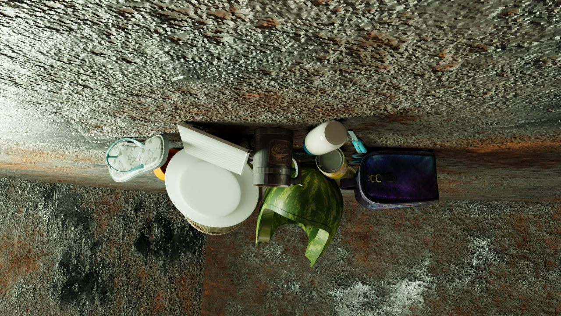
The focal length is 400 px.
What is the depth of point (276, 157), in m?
0.761
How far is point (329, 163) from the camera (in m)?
0.920
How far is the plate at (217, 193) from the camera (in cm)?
100.5
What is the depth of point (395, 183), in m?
0.930
